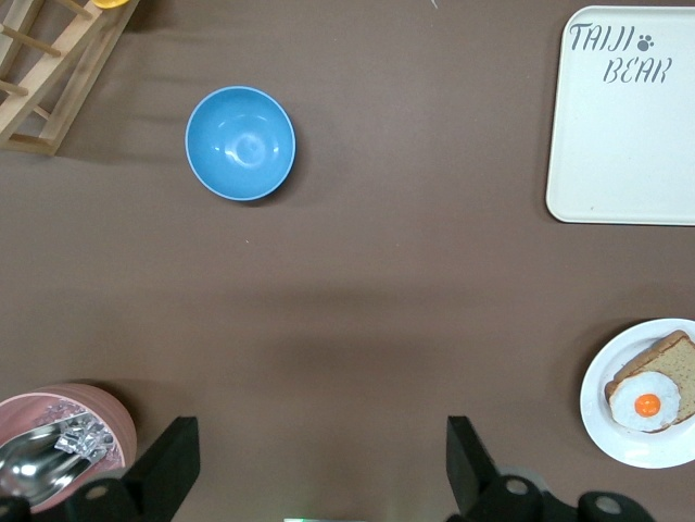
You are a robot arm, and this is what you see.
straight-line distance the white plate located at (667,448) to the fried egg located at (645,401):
8.4 cm
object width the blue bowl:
13.2 cm
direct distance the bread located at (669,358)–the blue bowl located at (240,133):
64.2 cm
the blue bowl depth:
54.3 cm
